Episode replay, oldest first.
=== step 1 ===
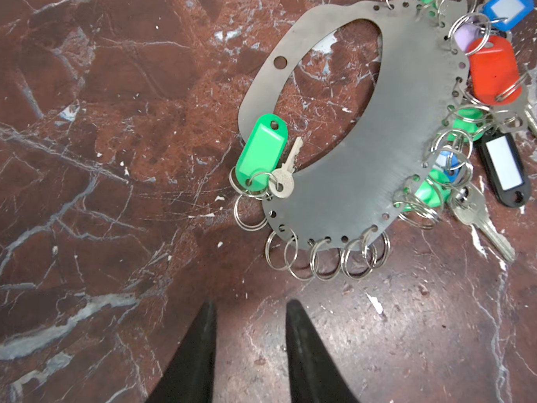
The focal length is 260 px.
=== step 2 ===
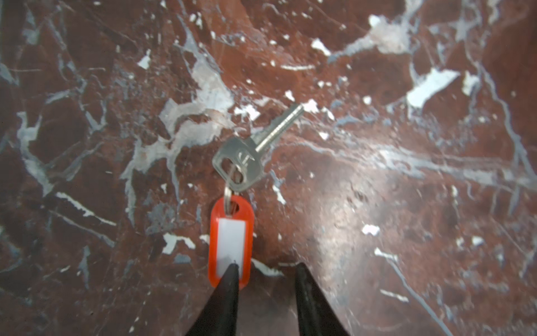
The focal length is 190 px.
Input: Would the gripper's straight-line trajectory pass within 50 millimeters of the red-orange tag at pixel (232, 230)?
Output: Yes.
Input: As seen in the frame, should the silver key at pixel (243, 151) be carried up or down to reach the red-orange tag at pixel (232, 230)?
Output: Down.
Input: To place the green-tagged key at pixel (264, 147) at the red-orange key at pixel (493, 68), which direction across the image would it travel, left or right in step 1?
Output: Right.
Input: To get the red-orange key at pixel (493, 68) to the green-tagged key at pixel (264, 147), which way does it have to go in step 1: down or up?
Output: Down.
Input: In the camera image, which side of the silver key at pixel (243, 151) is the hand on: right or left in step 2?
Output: Right.
